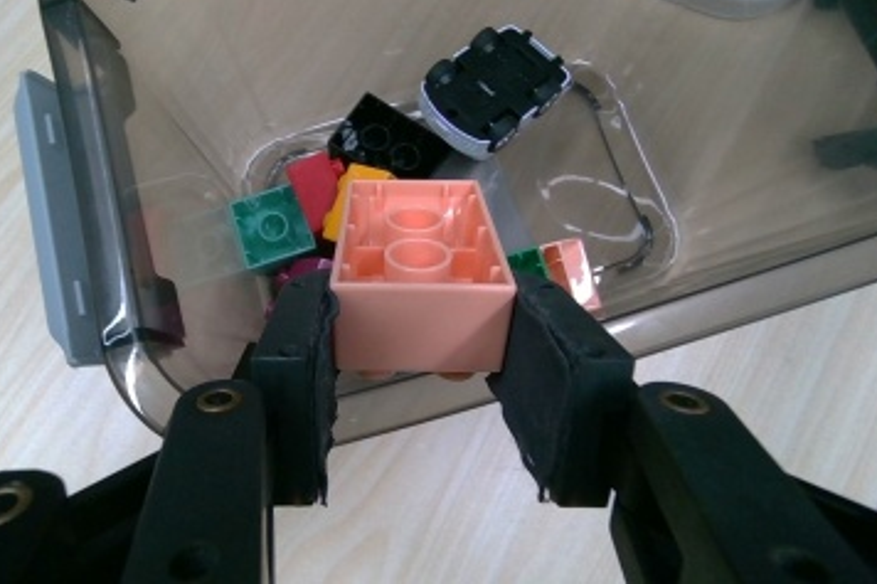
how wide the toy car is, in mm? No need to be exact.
About 44 mm
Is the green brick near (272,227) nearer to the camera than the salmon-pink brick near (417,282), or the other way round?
The salmon-pink brick
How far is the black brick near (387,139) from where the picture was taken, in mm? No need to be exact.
About 240 mm
